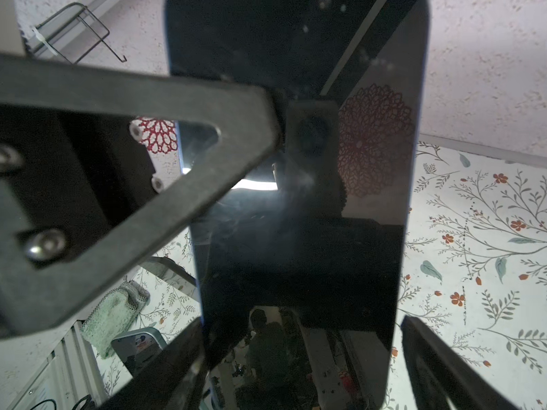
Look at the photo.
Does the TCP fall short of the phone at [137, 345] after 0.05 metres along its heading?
Yes
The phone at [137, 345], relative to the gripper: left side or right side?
left
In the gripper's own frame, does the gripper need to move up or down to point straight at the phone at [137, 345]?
Down
